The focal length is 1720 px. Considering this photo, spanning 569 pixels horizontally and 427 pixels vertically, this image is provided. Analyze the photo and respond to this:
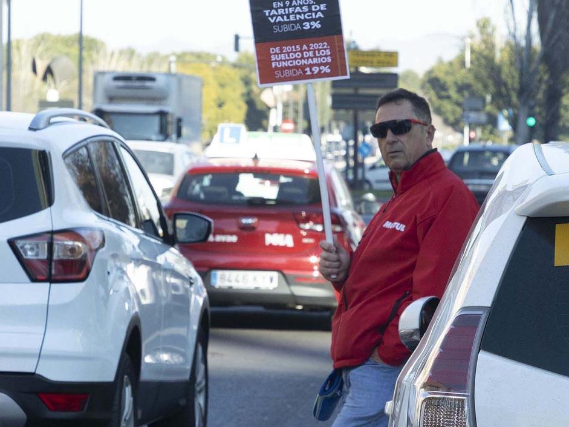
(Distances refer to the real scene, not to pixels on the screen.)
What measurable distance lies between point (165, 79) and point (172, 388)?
33.3m

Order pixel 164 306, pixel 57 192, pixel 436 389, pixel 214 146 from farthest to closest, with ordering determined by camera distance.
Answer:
pixel 214 146, pixel 164 306, pixel 57 192, pixel 436 389

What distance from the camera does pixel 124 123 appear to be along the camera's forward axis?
41.0m

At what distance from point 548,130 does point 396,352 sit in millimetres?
50615

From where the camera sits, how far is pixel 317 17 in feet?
25.4

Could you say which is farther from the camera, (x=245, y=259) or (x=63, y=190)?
(x=245, y=259)

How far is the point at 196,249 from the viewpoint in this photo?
1657 cm

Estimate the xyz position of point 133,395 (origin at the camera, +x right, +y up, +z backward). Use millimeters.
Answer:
(-700, -845, -8017)

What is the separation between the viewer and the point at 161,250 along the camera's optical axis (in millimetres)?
9049

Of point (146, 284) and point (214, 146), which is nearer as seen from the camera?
point (146, 284)

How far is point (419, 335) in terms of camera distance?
479 centimetres

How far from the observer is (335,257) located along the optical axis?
18.8ft

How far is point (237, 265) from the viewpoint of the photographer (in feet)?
53.5

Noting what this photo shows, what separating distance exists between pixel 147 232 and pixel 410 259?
375 cm

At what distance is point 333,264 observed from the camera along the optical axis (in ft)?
18.8

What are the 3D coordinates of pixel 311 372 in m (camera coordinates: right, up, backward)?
(0.22, -1.26, -13.66)

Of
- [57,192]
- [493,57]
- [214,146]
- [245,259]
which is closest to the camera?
[57,192]

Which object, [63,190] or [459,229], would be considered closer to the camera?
[459,229]

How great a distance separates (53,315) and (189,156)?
21.7m

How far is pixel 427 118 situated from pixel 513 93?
49362 mm

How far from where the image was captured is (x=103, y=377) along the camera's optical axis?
7.34 m

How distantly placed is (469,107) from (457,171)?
29.8 meters

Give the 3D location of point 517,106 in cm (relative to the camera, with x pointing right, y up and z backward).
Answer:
(723, 331, -5333)
